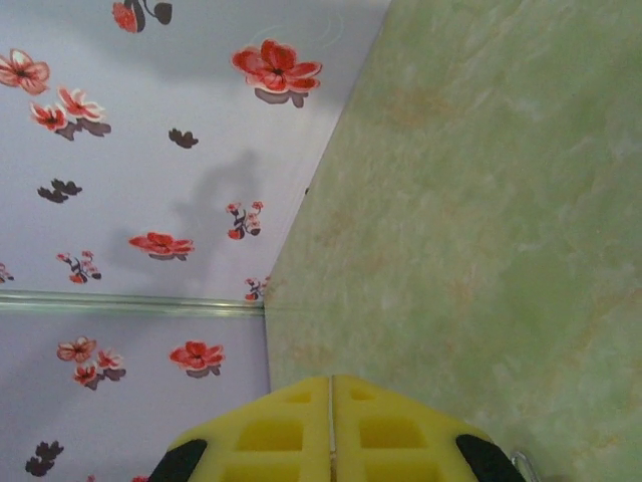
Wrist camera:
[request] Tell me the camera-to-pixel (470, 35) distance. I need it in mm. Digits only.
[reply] 331
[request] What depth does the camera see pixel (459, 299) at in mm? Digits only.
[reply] 315
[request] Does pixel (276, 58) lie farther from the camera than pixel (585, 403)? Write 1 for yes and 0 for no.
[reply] 1
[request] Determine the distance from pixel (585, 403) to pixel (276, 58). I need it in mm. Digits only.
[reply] 488
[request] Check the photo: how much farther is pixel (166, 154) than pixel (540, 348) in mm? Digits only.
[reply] 358
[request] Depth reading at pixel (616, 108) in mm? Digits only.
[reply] 214
